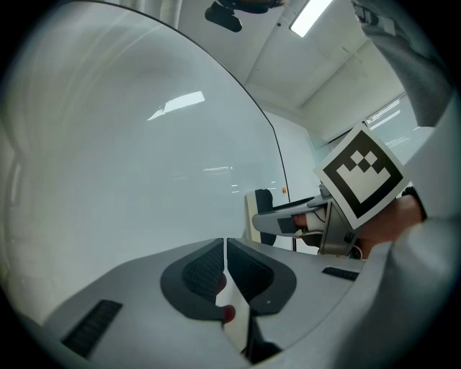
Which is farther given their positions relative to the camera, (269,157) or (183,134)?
(269,157)

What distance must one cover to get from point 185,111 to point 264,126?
18.15 inches

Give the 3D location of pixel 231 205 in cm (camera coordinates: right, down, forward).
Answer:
(0.2, 3.3, 16.8)

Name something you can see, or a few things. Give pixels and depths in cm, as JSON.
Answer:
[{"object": "eraser", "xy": [261, 210], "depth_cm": 18.9}]

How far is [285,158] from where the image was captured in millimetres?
1219

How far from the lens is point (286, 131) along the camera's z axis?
1445 millimetres

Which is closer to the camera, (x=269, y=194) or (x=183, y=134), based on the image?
(x=183, y=134)

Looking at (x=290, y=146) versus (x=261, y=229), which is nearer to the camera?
(x=261, y=229)

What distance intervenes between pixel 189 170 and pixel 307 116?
11.586 feet

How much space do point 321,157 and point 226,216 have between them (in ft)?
7.656

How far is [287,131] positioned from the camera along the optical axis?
143.9cm

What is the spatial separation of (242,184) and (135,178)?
169 millimetres

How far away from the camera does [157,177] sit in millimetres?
91

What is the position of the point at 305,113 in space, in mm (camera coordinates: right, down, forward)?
(2050, -1945, 2298)

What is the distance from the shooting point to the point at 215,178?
0.153 metres

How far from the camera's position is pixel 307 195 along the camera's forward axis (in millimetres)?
1216

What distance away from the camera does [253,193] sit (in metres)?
0.197

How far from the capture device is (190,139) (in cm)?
13.0
